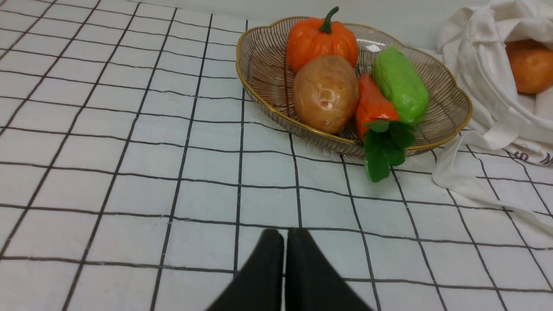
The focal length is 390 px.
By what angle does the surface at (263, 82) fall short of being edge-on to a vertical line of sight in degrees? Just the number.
73
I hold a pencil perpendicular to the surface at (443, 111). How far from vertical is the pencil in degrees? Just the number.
48
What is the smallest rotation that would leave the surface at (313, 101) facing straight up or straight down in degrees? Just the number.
54
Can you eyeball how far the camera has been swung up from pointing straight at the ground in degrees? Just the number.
49
